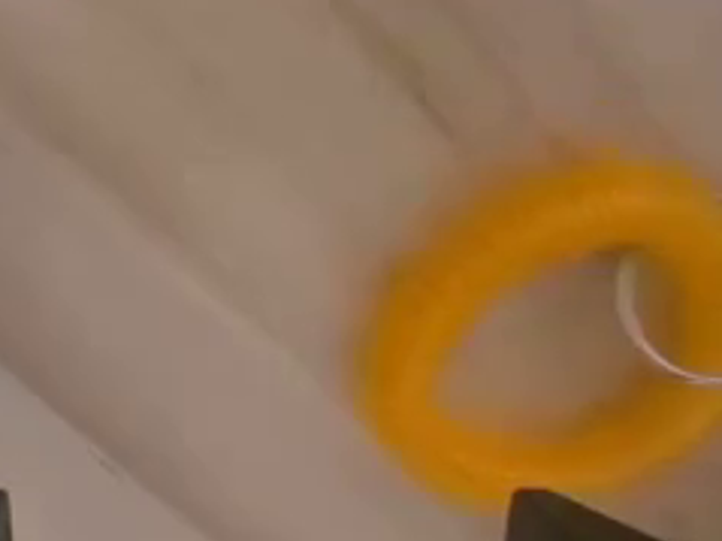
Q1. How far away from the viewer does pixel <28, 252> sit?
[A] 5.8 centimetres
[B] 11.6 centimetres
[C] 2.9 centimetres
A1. B

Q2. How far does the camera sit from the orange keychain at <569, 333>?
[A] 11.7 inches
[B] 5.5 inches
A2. B

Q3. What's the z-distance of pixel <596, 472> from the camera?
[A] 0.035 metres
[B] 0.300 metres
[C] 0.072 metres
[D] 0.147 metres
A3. D

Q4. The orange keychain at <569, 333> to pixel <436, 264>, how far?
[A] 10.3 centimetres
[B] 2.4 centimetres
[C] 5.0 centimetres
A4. B

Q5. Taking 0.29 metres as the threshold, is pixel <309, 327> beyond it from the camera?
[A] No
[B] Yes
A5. A

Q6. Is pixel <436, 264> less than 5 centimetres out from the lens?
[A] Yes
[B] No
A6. B

